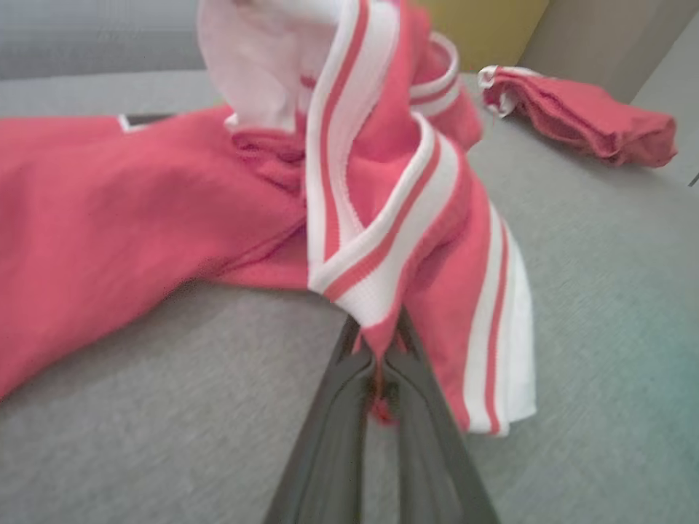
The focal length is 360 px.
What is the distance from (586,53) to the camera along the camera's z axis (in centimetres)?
64.9

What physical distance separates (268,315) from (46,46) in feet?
1.401

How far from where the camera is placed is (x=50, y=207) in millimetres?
105

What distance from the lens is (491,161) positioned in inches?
10.10

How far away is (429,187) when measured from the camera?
99 mm

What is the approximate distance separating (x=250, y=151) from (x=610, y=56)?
78.8 cm

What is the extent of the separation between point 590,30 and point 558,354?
76.3 cm

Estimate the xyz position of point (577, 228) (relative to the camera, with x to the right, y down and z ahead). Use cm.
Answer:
(15.3, -2.3, 22.7)

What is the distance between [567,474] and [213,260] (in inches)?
5.92

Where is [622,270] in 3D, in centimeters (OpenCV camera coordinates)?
(17.4, 0.5, 21.1)

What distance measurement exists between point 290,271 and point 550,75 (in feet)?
2.676

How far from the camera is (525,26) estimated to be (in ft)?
2.162

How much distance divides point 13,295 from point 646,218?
1.265 ft

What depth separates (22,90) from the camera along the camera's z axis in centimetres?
21.1

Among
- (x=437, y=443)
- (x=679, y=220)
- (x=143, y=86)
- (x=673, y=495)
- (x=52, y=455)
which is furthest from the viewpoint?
(x=679, y=220)

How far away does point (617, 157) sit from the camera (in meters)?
0.320

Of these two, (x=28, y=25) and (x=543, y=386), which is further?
(x=28, y=25)

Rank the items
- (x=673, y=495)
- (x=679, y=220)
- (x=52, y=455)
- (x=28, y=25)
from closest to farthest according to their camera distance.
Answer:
(x=52, y=455) → (x=673, y=495) → (x=679, y=220) → (x=28, y=25)

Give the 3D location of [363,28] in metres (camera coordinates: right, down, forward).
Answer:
(0.004, -0.065, 0.100)

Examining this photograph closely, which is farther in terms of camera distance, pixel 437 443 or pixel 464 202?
pixel 464 202

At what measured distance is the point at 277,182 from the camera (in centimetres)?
14.3

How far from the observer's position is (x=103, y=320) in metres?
0.110

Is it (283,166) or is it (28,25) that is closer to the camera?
(283,166)
